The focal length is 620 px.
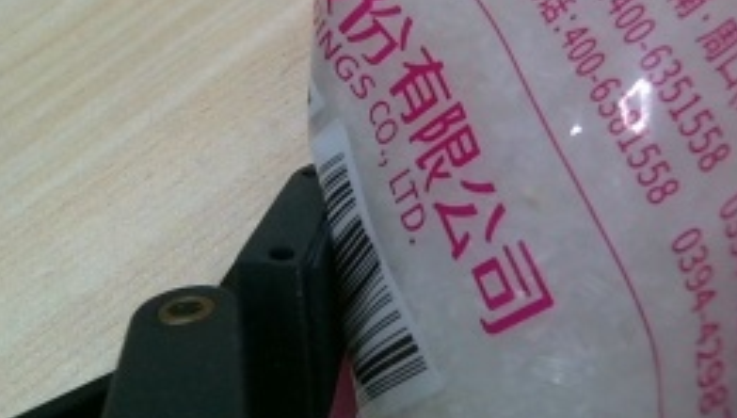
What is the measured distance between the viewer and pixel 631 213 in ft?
0.179

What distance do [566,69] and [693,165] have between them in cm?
1.6

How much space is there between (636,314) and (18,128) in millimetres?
128

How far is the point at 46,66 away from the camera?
0.141m

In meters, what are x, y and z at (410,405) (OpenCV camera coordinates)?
(0.005, 0.022, 0.069)

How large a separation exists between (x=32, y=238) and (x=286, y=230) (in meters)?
0.066

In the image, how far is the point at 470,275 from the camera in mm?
65

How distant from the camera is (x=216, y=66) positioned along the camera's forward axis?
13.6cm

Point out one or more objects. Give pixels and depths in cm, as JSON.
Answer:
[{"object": "bag", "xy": [648, 210], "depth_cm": 5.4}]

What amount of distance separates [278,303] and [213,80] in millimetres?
74

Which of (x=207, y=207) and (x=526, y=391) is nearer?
(x=526, y=391)

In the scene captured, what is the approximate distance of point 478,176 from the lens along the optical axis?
65mm

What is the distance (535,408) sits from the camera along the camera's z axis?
0.058 metres

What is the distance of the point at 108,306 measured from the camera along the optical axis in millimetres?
116

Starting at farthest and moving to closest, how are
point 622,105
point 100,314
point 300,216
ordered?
point 100,314
point 300,216
point 622,105

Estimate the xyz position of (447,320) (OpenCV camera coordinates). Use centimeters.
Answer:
(0.9, 1.2, 6.6)

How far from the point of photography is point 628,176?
0.055 meters

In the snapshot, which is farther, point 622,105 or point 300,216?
point 300,216
